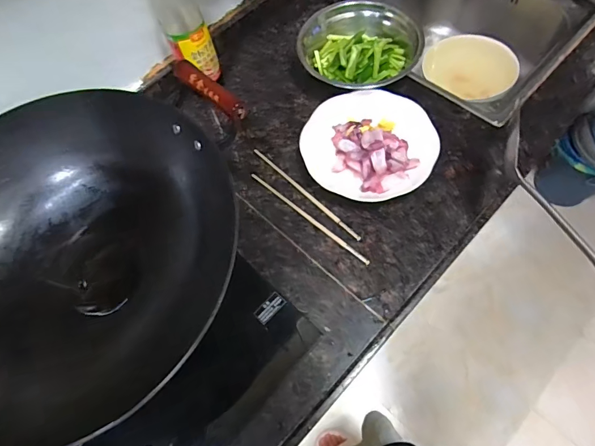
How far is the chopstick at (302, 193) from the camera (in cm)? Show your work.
Opposite edges: (253, 149), (360, 240)
Actual size ≈ 22.5 cm
Apparent size = √((360 - 253)² + (240 - 149)²) = 140 px
Focal length ≈ 390 px
Depth = focal length × actual size / apparent size = 390 × 22.5 / 140 = 62.7 cm
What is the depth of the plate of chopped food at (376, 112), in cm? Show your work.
Opposite edges: (298, 145), (440, 145)
Actual size ≈ 22.8 cm
Apparent size = 440 - 298 = 142 px
Depth = focal length × actual size / apparent size = 390 × 22.8 / 142 = 62.6 cm
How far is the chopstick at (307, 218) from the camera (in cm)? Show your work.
Opposite edges: (251, 173), (369, 264)
Actual size ≈ 23.0 cm
Apparent size = √((369 - 251)² + (264 - 173)²) = 149 px
Depth = focal length × actual size / apparent size = 390 × 23.0 / 149 = 60.2 cm
